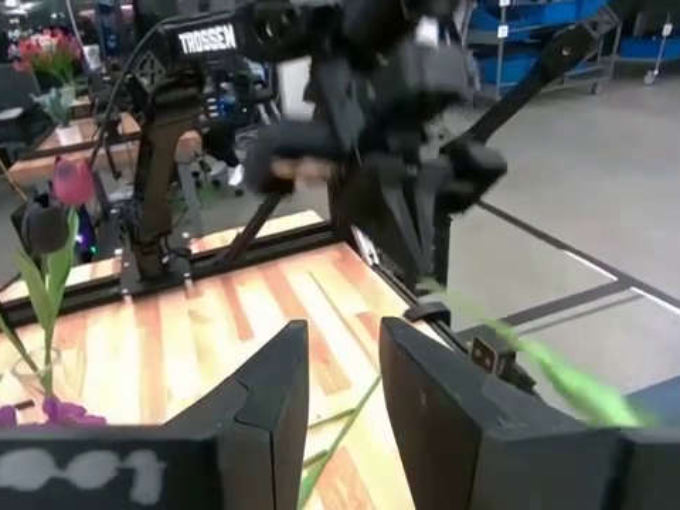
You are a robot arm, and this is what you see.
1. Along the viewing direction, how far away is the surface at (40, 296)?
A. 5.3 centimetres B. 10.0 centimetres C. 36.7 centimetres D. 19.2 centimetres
C.
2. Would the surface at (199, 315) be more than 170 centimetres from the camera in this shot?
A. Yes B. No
B.
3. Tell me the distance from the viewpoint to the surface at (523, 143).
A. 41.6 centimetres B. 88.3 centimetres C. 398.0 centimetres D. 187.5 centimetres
C.
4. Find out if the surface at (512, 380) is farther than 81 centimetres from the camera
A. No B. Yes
A.
